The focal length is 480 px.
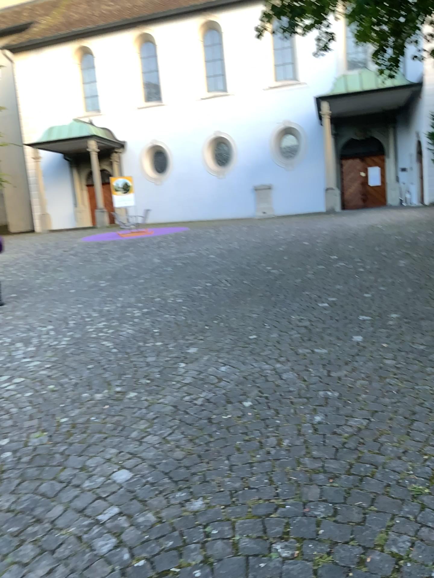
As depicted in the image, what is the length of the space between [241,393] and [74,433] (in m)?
1.03

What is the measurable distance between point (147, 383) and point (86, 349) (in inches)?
46.1

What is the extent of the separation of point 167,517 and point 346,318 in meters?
2.91

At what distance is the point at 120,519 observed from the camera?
6.55ft

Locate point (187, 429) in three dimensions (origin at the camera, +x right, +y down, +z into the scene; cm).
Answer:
(-16, 81, 267)

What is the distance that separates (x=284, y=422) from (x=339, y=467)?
1.62 ft

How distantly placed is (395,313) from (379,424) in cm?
210

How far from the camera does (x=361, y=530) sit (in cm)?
178

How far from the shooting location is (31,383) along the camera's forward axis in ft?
12.0

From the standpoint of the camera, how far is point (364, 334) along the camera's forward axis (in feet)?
12.9

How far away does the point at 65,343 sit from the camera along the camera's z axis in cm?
462

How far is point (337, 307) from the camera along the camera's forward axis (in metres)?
4.87

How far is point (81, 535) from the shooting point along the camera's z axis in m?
1.94

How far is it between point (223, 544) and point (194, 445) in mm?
734

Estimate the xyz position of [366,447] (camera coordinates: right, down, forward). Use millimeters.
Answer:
(716, 784, 2309)

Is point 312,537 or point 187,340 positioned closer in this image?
point 312,537

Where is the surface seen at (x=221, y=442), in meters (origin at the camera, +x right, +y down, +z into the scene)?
(0.03, 0.82, 2.49)

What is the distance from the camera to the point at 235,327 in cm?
457

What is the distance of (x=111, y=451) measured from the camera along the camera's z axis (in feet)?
8.31
